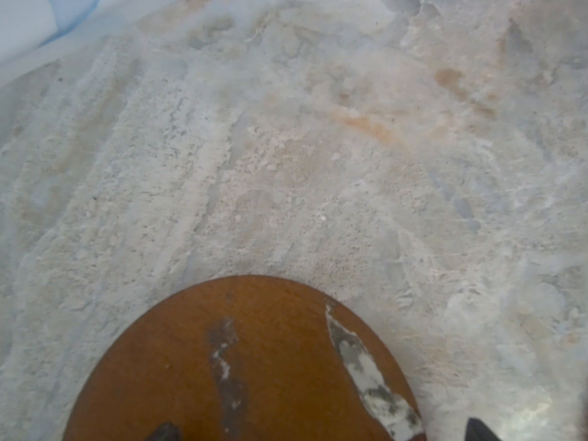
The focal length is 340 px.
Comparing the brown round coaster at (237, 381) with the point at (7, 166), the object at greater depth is the point at (7, 166).
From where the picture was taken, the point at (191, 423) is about nine centimetres away.
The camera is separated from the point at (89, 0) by eighteen centimetres.
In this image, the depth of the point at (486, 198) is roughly twelve centimetres.
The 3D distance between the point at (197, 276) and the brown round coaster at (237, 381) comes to four centimetres.
